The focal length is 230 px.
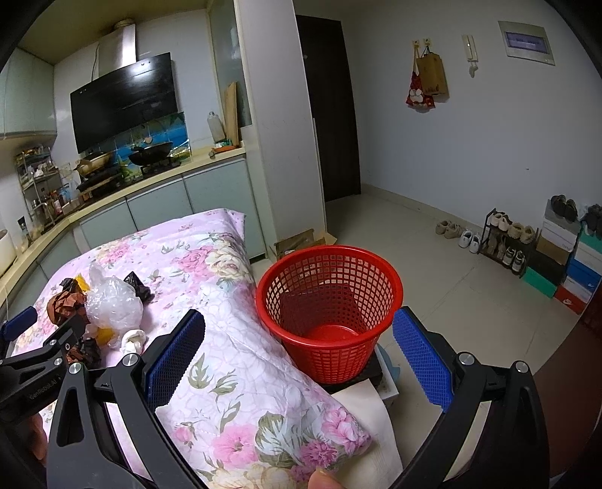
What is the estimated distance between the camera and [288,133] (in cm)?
103.9

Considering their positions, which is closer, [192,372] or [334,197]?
[192,372]

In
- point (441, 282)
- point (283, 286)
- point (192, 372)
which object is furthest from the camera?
point (441, 282)

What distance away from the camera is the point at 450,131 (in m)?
1.314

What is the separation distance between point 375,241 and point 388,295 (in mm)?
1347

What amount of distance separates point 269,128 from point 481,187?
1.526 metres

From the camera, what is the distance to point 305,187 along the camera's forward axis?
47.59 inches

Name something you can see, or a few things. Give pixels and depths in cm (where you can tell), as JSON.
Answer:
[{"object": "red mesh basket", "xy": [329, 301]}, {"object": "cardboard box", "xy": [297, 240], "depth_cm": 130.6}, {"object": "shoe rack", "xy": [508, 240]}]

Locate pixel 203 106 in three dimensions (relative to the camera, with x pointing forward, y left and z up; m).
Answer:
(1.421, 0.725, 1.076)

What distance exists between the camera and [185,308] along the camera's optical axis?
28.3cm

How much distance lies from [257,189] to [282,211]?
0.710 feet

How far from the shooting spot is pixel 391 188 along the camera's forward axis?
215.0 cm

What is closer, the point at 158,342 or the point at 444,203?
the point at 158,342

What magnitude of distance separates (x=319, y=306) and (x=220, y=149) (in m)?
1.151

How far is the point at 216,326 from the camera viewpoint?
9.85 inches

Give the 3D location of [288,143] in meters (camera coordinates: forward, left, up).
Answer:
(1.066, 0.049, 0.511)

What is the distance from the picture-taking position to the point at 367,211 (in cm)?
204.9

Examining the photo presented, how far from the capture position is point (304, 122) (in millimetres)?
1048
